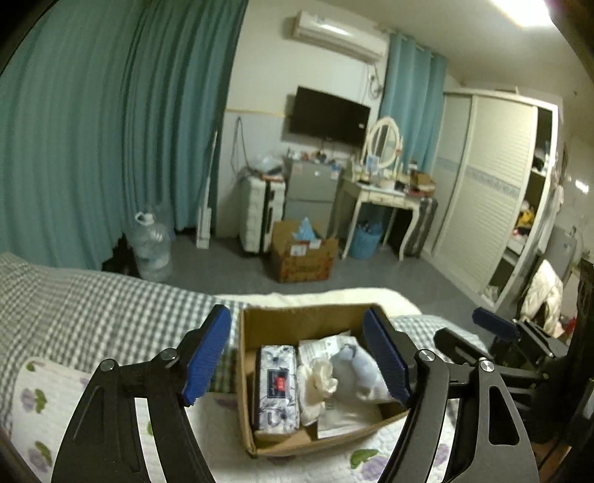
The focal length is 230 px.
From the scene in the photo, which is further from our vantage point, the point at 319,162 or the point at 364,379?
the point at 319,162

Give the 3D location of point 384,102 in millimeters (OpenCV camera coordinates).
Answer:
(874, -1451, 1809)

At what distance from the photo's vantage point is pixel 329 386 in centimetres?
24.0

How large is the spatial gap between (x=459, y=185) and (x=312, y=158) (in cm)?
157.4

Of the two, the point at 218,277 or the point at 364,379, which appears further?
the point at 218,277

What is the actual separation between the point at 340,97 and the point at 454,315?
2.124 metres

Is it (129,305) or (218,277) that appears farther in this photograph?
(218,277)

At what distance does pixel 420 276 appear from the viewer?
6.687 feet

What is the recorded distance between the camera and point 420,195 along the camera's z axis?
195.0 centimetres

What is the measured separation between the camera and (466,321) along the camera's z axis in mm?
1474

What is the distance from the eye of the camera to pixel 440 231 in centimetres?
219.7

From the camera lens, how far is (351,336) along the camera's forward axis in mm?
349

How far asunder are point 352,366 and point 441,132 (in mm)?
2821

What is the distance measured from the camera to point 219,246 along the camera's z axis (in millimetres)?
1929

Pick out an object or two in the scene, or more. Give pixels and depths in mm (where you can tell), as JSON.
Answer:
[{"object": "water jug", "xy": [152, 248]}, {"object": "dressing table", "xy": [382, 193], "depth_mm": 1845}, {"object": "white flowered quilt", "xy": [56, 409]}, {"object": "grey checked sheet", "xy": [93, 305]}, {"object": "white suitcase", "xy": [260, 211], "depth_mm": 1654}, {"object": "wardrobe", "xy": [490, 200], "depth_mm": 1526}]

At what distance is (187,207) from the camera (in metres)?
1.905

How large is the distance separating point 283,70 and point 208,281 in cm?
180.9

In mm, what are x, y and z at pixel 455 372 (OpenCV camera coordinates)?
(66, 51, 68)
